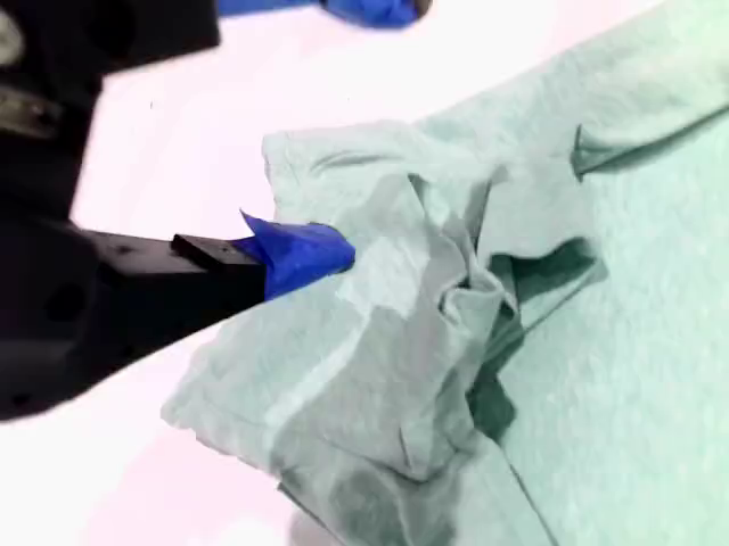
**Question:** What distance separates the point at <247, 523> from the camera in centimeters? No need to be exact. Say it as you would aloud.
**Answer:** Fifteen centimetres.

